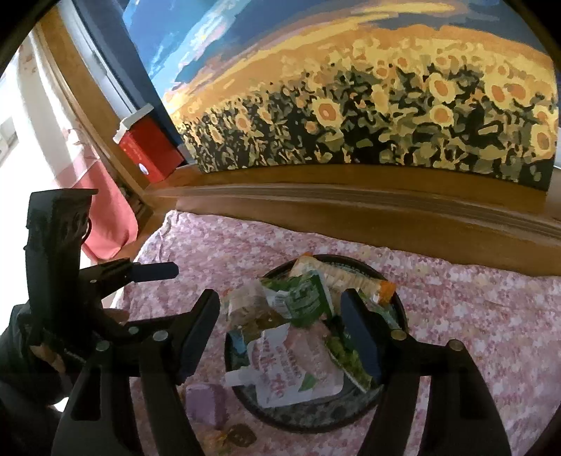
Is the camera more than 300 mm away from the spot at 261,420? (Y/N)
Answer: N
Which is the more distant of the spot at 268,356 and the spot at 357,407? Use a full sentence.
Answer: Ranking the spot at 268,356 and the spot at 357,407 by depth, the farther comes out as the spot at 268,356.
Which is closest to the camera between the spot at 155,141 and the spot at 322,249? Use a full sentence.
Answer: Of the spot at 155,141 and the spot at 322,249, the one in front from the camera's view is the spot at 322,249.
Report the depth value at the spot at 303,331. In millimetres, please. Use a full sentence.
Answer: The camera is separated from the spot at 303,331 by 162 mm.
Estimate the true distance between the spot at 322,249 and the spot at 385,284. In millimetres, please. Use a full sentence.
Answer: The distance of the spot at 322,249 from the spot at 385,284 is about 82 mm.
